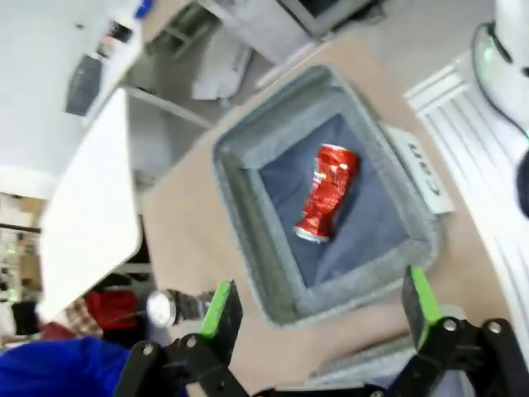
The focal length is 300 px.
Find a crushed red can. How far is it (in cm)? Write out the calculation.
Pixel: (336, 163)
Edge pixels: (311, 241), (342, 147)
Size in pixels = √((342 - 311)² + (241 - 147)²) = 99 px
Actual size ≈ 12.2 cm
Depth = focal length × actual size / size in pixels = 300 × 12.2 / 99 = 37.0 cm
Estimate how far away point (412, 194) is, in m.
0.272
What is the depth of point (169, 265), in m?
0.599
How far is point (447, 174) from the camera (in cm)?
32.5
